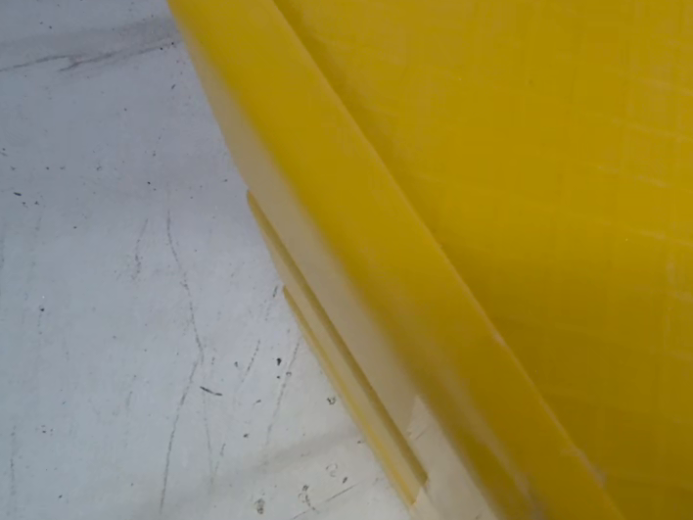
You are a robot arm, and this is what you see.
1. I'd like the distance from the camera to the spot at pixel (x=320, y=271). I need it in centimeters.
Looks like 12 centimeters.
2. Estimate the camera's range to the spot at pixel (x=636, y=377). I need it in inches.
About 4 inches from the camera.
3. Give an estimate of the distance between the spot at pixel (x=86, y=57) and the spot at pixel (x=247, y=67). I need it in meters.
The distance is about 0.31 meters.
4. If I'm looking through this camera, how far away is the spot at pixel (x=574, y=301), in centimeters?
10 centimeters, roughly.
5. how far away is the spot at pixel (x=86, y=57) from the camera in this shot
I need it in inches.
The depth is 16 inches.
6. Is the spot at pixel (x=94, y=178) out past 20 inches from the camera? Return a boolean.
False
